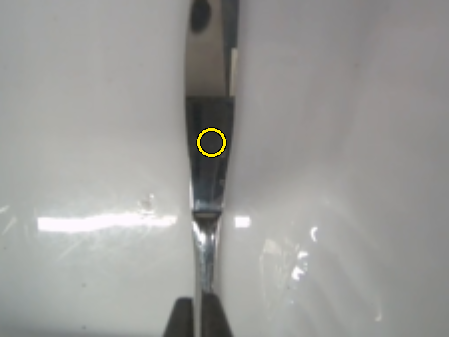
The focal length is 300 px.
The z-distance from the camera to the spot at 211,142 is 3.9 inches.
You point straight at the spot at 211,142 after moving 0.3 inches to the right and 1.7 inches up.
